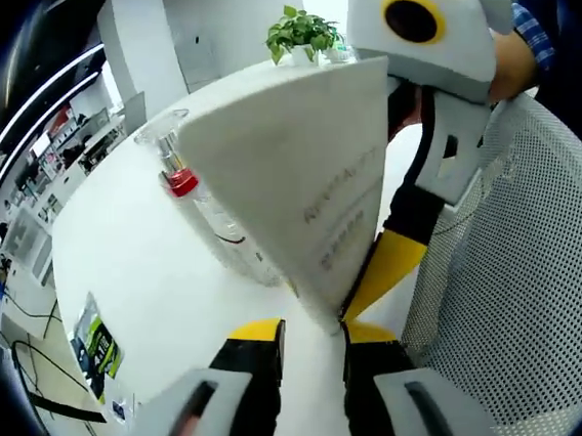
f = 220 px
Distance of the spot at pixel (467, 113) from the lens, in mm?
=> 70 mm.
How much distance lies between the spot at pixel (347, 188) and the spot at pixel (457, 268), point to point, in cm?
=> 18.8 cm.
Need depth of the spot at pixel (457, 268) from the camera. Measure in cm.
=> 16.2 cm.
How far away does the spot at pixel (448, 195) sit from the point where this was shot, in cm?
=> 7.4 cm.
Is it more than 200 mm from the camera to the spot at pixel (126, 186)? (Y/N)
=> Y.
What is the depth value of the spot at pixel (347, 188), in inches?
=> 2.3 in.
